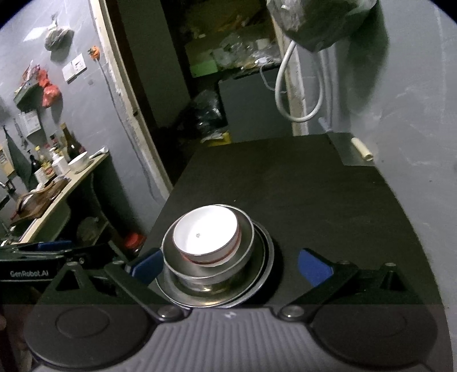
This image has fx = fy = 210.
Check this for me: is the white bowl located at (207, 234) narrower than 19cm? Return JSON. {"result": true}
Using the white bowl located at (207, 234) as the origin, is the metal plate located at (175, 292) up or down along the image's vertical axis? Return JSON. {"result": "down"}
